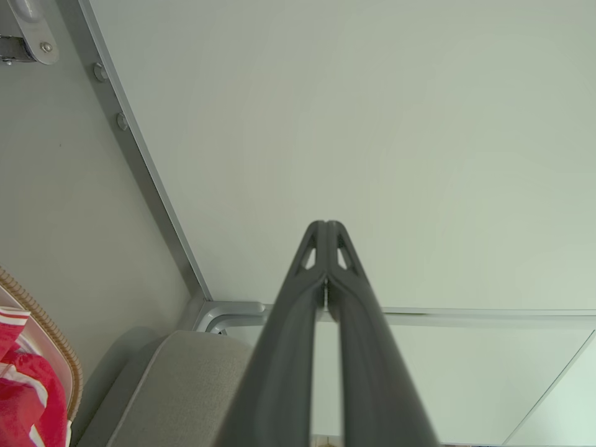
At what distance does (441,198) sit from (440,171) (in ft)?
0.21

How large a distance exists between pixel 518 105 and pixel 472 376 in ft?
2.97

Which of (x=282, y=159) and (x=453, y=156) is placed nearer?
(x=453, y=156)

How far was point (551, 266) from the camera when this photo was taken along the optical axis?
2.169ft

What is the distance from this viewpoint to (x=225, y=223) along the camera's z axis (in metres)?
0.75

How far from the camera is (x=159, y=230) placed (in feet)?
2.72

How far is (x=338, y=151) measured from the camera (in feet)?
1.92

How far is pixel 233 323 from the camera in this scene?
0.99 meters

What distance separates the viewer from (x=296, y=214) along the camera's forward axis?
70.0 centimetres

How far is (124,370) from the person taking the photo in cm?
63.0

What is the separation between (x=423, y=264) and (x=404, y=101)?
407mm

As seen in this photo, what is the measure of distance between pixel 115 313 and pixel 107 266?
0.11m

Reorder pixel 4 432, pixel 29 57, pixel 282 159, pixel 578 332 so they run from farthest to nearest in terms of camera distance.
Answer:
pixel 578 332, pixel 282 159, pixel 29 57, pixel 4 432

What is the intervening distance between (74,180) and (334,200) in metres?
0.51

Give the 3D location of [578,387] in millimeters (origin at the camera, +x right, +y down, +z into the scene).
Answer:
(942, 556, 926)

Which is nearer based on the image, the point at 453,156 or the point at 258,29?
the point at 258,29

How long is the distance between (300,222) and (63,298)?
1.558ft

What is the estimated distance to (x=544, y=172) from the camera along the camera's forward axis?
0.53 metres

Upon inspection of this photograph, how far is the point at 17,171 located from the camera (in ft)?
1.55

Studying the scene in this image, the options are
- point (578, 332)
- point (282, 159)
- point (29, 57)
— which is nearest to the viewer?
point (29, 57)

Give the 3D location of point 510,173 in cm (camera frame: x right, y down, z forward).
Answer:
(40.4, -9.5, 53.9)

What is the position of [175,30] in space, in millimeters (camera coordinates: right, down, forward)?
(-204, -322, 497)

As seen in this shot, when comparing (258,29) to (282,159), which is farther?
(282,159)
